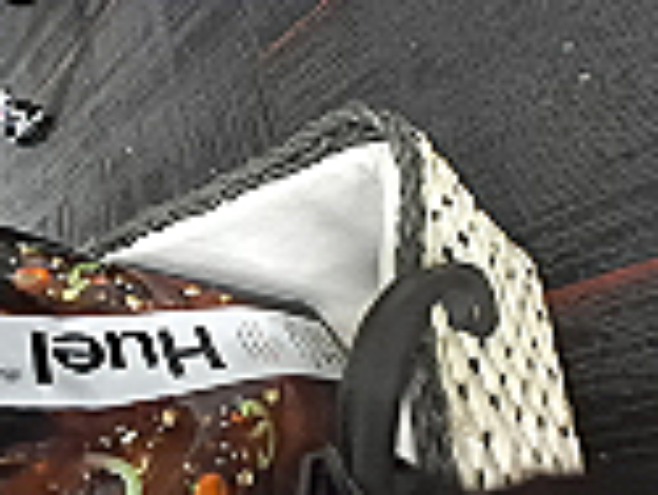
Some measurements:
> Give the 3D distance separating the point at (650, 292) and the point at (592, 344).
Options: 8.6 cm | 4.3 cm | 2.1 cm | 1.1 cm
4.3 cm
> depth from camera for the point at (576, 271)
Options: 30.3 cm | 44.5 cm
30.3 cm
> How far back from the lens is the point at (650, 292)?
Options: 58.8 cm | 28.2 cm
28.2 cm
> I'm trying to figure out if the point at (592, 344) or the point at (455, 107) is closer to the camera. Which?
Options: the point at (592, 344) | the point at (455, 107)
the point at (592, 344)
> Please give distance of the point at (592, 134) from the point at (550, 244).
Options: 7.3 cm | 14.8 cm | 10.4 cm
7.3 cm
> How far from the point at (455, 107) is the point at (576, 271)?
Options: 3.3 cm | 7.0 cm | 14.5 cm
14.5 cm
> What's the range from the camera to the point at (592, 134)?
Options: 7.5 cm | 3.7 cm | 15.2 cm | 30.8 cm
30.8 cm
